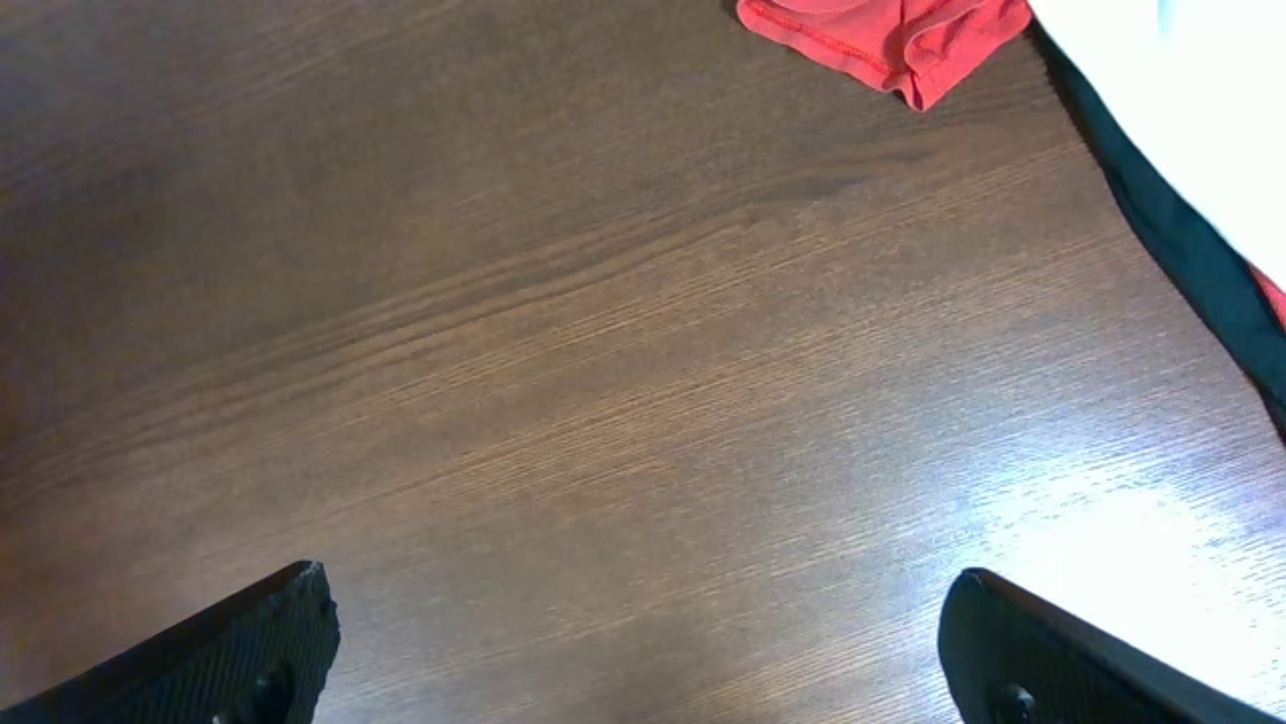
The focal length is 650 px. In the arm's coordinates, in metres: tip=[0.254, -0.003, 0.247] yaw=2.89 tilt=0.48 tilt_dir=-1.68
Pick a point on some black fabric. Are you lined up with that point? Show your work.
Black fabric: pixel (1194, 254)
Going straight down, the gripper lands at: (676, 448)
Offset right in the picture ≈ 0.269 m
Offset up in the picture ≈ 0.102 m
Picture right, in the arm's axes = (cos(yaw), sin(yaw)) = (cos(2.89), sin(2.89)) = (-0.969, 0.249)
Picture up, in the arm's axes = (-sin(yaw), cos(yaw)) = (-0.249, -0.969)
Move = offset right × picture right + offset up × picture up = 0.269 × (-0.969, 0.249) + 0.102 × (-0.249, -0.969) = (-0.286, -0.032) m
New position = tip + move = (0.254, -0.003) + (-0.286, -0.032) = (-0.032, -0.035) m
Length of the move = √((-0.286)² + (-0.032)²) = 0.288 m
Lined up (within 0.02 m)? 0.288 ≥ 0.02, so no
